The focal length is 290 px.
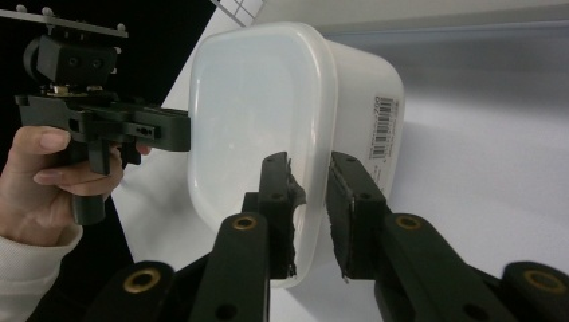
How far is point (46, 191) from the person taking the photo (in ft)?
0.76

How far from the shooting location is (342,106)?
11.4 centimetres

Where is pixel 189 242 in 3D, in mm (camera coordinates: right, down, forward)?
(-94, 81, 289)

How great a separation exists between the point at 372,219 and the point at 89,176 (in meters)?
0.24

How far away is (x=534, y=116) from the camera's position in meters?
0.13

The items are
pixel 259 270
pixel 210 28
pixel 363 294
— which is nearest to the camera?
pixel 259 270

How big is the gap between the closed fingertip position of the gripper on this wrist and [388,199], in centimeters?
7.6

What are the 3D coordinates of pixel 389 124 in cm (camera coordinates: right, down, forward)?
(5.2, -1.8, 14.4)

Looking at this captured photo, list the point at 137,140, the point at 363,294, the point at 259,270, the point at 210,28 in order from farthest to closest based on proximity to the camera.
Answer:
the point at 210,28
the point at 137,140
the point at 363,294
the point at 259,270

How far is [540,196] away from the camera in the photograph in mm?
123

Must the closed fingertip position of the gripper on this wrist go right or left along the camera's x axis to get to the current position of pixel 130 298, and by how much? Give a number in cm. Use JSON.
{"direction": "left", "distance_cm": 3.6}

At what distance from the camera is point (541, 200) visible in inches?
4.79

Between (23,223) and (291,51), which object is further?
(23,223)

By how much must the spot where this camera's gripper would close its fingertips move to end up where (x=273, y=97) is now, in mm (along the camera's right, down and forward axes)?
(-14, -34, 14)

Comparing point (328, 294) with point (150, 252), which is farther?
point (150, 252)

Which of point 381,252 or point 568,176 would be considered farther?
point 568,176

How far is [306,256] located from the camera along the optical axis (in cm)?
10.7

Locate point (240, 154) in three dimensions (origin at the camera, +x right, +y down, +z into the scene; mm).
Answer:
(-24, -3, 163)

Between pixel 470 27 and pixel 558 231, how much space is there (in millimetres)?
116

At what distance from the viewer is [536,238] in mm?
119

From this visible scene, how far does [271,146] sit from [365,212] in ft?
0.22

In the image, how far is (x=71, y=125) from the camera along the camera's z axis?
198mm

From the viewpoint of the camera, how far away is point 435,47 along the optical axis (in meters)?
0.18

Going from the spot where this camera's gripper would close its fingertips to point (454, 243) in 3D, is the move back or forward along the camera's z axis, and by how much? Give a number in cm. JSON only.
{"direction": "forward", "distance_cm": 2.5}

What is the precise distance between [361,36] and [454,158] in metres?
0.13

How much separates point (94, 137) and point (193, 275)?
176mm

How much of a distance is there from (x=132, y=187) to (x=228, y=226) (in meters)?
0.44
